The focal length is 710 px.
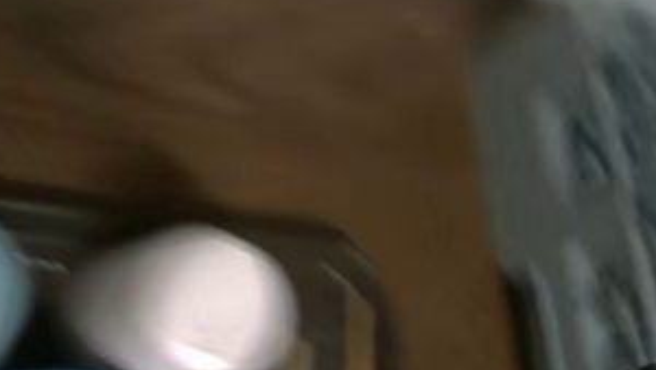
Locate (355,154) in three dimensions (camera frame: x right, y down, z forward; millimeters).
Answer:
(16, -19, 446)

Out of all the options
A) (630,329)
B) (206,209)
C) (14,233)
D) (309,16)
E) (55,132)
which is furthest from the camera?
(309,16)

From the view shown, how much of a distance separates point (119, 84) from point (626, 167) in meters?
0.322

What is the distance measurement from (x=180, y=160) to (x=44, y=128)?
0.072 meters

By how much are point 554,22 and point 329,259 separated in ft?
0.707

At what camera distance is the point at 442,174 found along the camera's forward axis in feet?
1.579

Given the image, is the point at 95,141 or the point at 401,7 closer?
the point at 95,141

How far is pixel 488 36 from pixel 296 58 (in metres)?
0.154

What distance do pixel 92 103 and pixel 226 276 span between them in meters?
0.141

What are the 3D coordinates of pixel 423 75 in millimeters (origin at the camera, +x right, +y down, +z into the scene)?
(65, -77, 499)

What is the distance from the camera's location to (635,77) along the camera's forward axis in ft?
1.700

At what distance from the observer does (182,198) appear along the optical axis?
1.226 ft

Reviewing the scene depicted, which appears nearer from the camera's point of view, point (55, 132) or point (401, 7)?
point (55, 132)

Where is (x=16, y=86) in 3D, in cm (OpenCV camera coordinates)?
(-15.6, -4.9, 34.3)

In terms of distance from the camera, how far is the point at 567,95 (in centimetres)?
44.9

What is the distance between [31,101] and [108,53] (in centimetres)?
5.1

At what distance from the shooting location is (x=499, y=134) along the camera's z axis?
489 millimetres

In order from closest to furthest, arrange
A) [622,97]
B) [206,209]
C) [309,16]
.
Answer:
1. [206,209]
2. [309,16]
3. [622,97]

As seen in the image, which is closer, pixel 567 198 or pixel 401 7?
pixel 567 198

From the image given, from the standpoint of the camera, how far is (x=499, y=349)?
1.519 ft

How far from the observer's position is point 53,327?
31.7cm

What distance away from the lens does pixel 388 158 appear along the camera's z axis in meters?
0.459

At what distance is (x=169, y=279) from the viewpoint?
268 mm
